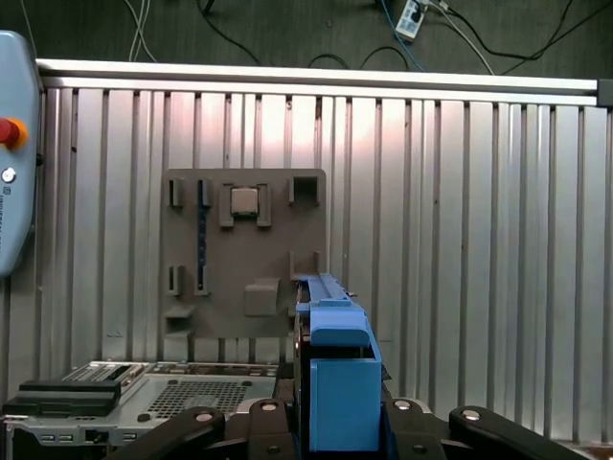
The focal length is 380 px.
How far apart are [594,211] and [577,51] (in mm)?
1251

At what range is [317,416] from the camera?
107mm

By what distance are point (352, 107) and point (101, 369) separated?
455mm

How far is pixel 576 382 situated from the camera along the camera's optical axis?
51.0 cm

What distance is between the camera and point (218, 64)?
134.6cm

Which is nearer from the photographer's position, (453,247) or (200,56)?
(453,247)

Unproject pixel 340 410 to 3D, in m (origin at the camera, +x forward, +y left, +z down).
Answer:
(0.108, -0.010, 0.050)

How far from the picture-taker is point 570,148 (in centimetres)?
51.5

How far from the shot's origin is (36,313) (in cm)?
49.0

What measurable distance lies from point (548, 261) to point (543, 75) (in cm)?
120.9

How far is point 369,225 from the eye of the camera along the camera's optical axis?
50.5cm

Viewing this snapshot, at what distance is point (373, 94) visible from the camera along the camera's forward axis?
50.6 centimetres

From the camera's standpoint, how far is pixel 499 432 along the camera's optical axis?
9.9 cm

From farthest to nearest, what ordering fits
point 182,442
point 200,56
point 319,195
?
1. point 200,56
2. point 319,195
3. point 182,442

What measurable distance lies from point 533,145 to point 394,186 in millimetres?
202

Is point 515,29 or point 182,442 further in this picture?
point 515,29

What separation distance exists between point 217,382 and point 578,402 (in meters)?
0.480

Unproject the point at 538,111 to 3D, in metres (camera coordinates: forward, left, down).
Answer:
(0.516, -0.322, -0.168)

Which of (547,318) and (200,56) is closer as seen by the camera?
(547,318)

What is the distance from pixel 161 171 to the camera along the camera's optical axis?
49.6 cm

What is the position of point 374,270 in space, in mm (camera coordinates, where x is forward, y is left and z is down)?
(505, -92, 48)

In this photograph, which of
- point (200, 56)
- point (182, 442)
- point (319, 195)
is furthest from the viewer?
point (200, 56)

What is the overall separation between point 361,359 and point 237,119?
44.6 centimetres
